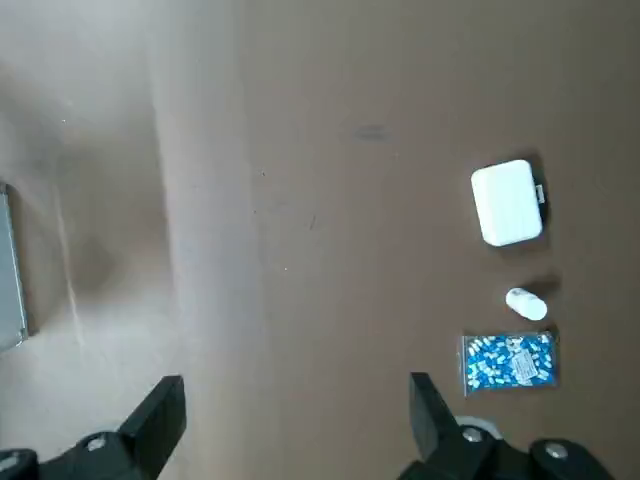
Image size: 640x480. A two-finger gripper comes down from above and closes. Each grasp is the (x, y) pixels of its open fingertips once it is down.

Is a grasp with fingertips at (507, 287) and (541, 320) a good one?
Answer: Yes

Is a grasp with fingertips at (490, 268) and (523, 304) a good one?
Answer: No

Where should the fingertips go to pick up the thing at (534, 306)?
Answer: [[515, 318], [535, 287]]

